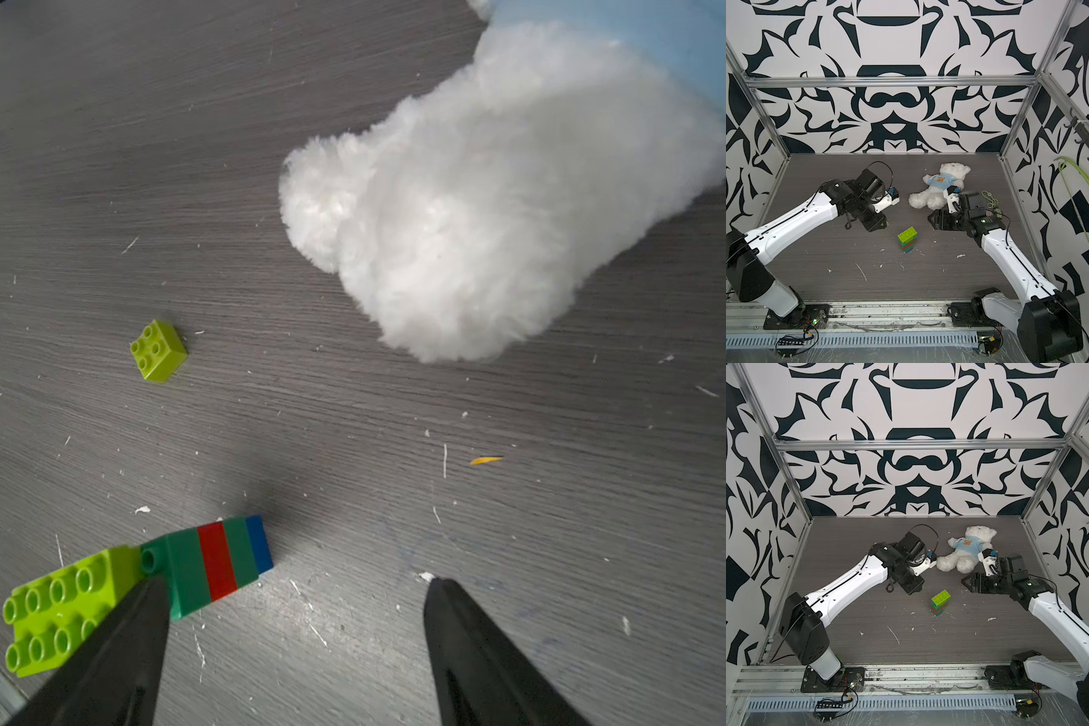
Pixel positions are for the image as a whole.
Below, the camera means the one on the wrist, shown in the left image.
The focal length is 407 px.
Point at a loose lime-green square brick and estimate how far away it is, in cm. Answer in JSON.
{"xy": [157, 350], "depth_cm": 31.2}
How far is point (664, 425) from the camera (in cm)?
17.5
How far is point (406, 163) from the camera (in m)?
0.100
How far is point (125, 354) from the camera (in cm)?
35.6
